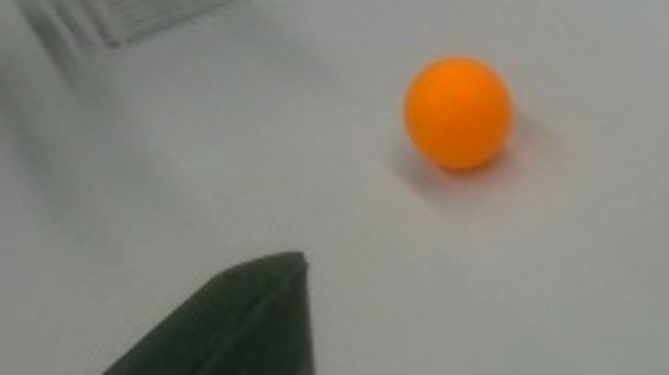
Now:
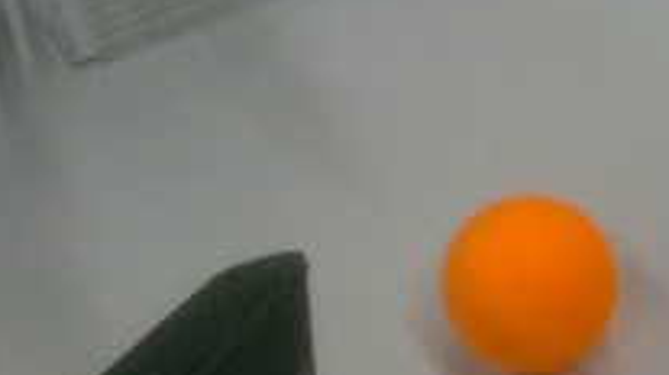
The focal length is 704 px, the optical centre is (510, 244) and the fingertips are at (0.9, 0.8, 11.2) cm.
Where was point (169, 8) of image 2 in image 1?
[180, 4]
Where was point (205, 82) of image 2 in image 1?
[216, 47]
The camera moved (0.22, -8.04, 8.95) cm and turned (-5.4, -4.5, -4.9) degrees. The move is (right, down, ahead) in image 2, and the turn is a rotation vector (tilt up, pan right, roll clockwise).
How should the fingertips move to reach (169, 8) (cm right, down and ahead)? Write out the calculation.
Same point in image 1: (180, 4)
Lens distortion: small
Corrected for the turn = (180, 4) rotated by (5.4, 4.5, 4.9) degrees = (258, -89)
Disparity in y = -89 − 8 = -97 px
Pixels from centre = -89 − 244 = -333 px
Depth = (focal length × move down − pixels from centre × move ahead) ÷ disparity = (704 × (-8.04) − (-333) × 8.95) ÷ (-97) = (-5660.16 − (-2980.35)) ÷ (-97) = -2679.81 ÷ (-97) = 27.6 cm
Right of the camera ≈ -13.5 cm
Down from the camera ≈ -9.4 cm
Offset = (right, down, depth) − fingertips = (-13.5, -9.4, 27.6) − (0.9, 0.8, 11.2) = (-14.4, -10.2, 16.4) cm
Between the fingers? no
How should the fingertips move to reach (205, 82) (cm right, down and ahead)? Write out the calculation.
Same point in image 1: (216, 47)
Lens distortion: small
Corrected for the turn = (216, 47) rotated by (5.4, 4.5, 4.9) degrees = (291, -42)
Disparity in y = -42 − 82 = -124 px
Pixels from centre = -42 − 244 = -286 px
Depth = (focal length × move down − pixels from centre × move ahead) ÷ disparity = (704 × (-8.04) − (-286) × 8.95) ÷ (-124) = (-5660.16 − (-2559.7)) ÷ (-124) = -3100.46 ÷ (-124) = 25.0 cm
Right of the camera = (x − centre x) × depth ÷ focal length = (205 − 510) × 25.0 ÷ 704 = -10.8 cm
Down from the camera = (y − centre y) × depth ÷ focal length = (82 − 244) × 25.0 ÷ 704 = -5.8 cm
Offset = (right, down, depth) − fingertips = (-10.8, -5.8, 25.0) − (0.9, 0.8, 11.2) = (-11.7, -6.6, 13.8) cm
Between the fingers? no
